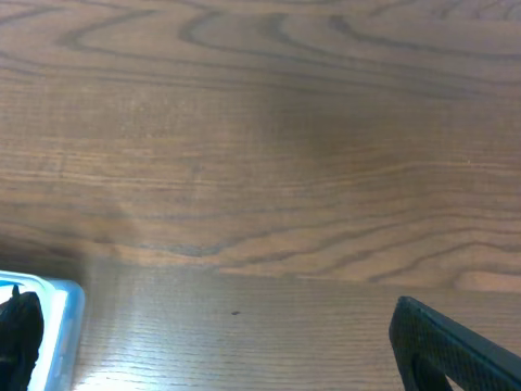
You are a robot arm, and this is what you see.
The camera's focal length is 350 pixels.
If I'm looking through this camera, how far away is the container at <61, 293>?
[A] 12.0 in
[B] 6.7 in
[A]

Where does the container at <61, 293> sit laterally compared with the fingertips?
[A] right: 5.4 in
[B] left: 5.4 in
[B]

